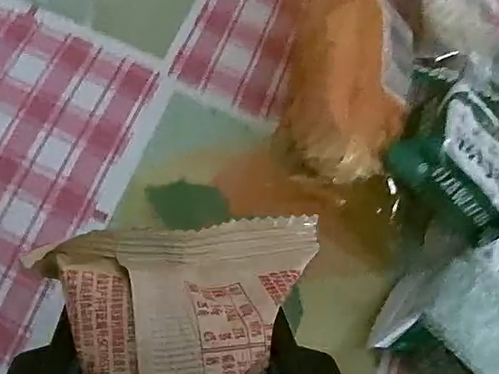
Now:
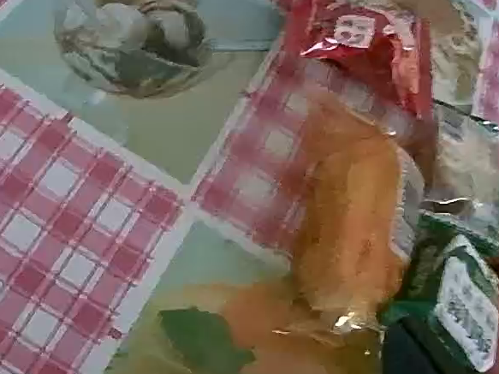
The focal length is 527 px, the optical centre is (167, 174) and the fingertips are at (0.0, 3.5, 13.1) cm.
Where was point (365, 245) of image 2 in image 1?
[356, 84]
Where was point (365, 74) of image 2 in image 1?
out of view
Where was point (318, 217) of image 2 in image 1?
[304, 71]
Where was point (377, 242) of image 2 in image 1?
[368, 82]
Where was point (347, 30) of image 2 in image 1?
out of view
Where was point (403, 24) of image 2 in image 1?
out of view
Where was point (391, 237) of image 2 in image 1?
[383, 79]
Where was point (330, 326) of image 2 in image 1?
[331, 176]
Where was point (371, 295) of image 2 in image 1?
[371, 137]
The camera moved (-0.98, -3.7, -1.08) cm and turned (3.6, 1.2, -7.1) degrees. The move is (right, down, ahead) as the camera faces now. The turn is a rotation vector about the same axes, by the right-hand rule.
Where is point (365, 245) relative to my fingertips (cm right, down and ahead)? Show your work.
In image 1: (356, 84)
Lens distortion: significant, but it mostly cancels in the depth
Corrected for the turn = (356, 84) rotated by (-3.6, -1.2, 7.1) degrees = (350, 141)
Disparity in y = 141 − 245 = -104 px
Pixels from centre = 141 − 174 = -33 px
Depth = (focal length × move down − pixels from centre × move ahead) ÷ disparity = (527 × (-3.7) − (-33) × (-1.08)) ÷ (-104) = (-1949.9 − 35.64) ÷ (-104) = -1985.54 ÷ (-104) = 19.1 cm
Right of the camera ≈ 7.6 cm
Down from the camera ≈ 2.7 cm
Offset = (right, down, depth) − fingertips = (7.6, 2.7, 19.1) − (0.0, 3.5, 13.1) = (7.6, -0.8, 6.0) cm
Between the fingers? no
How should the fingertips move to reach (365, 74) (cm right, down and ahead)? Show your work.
In image 1: out of view, so can't triangulate
Estimated depth ≈ 24.6 cm
Right of the camera ≈ 9.9 cm
Down from the camera ≈ -5.0 cm
Offset = (right, down, depth) − fingertips = (9.9, -5.0, 24.6) − (0.0, 3.5, 13.1) = (9.9, -8.5, 11.5) cm
Between the fingers? no
